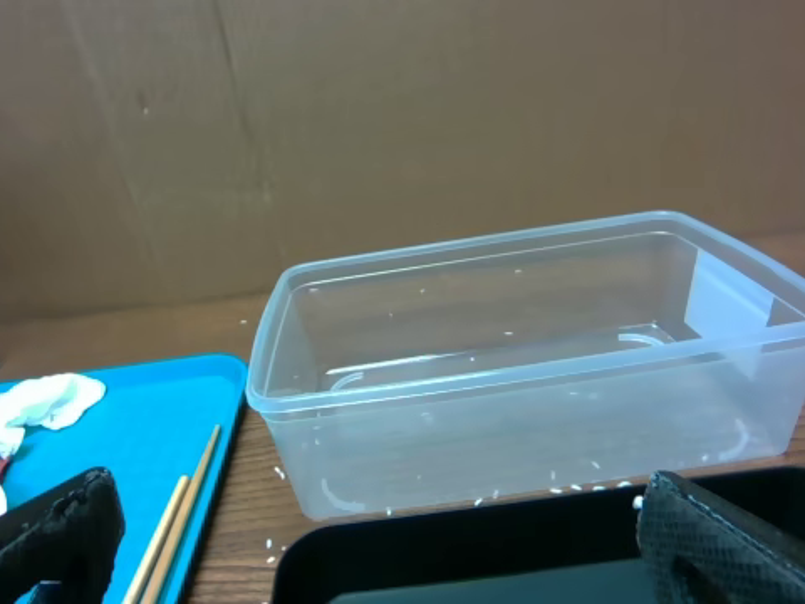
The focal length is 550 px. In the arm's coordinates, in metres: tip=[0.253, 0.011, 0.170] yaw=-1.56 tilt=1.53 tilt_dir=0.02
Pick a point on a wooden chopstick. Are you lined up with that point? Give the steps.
Wooden chopstick: pixel (186, 505)
Where the gripper would land, going straight down: below the picture
Gap right in the picture ≈ -0.151 m
Gap up in the picture ≈ 0.178 m
Picture right, in the arm's axes = (cos(yaw), sin(yaw)) = (cos(-1.56), sin(-1.56)) = (0.011, -1.000)
Picture up, in the arm's axes = (-sin(yaw), cos(yaw)) = (1.000, 0.011)
Move = gap right * picture right + gap up * picture up = -0.151 * (0.011, -1.000) + 0.178 * (1.000, 0.011) = (0.176, 0.153) m
Goal = tip + move = (0.253, 0.011) + (0.176, 0.153) = (0.429, 0.164) m
Length of the move = sqrt(0.176^2 + 0.153^2) = 0.233 m
Lined up (within 0.02 m)? 0.233 >= 0.02, so no
